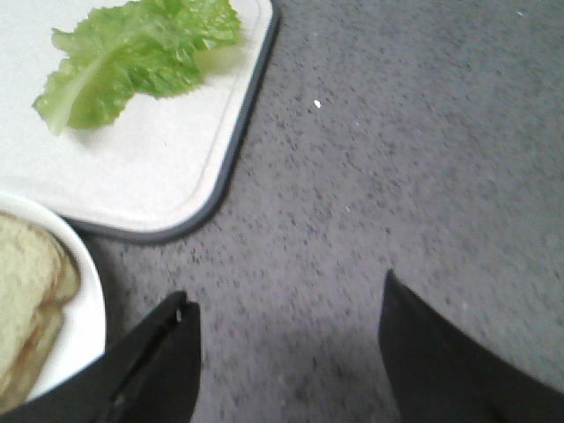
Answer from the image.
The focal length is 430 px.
If I'm looking through this camera, how far away is pixel (212, 101)? Give it in centimetres. A rough figure will do. Number only. 31
Please tell me the depth of pixel (152, 332) as seen from the camera. Give it in centimetres. A rough figure will do. Number only. 9
Estimate the distance that separates pixel (283, 128) and pixel (212, 101). Give it in centimetres. A rough figure will do. Number only. 5
What's the camera-distance offset of pixel (283, 128) beyond pixel (223, 331)? Give it in centimetres. A rough figure will do. Number only. 8
How much is the distance from pixel (553, 298) to pixel (152, 332)? Give it in centimetres. A rough figure will do. Number only. 24
What's the z-distance of pixel (119, 318) from the camera? Give it in centimetres. A rough figure will do. Number only. 23
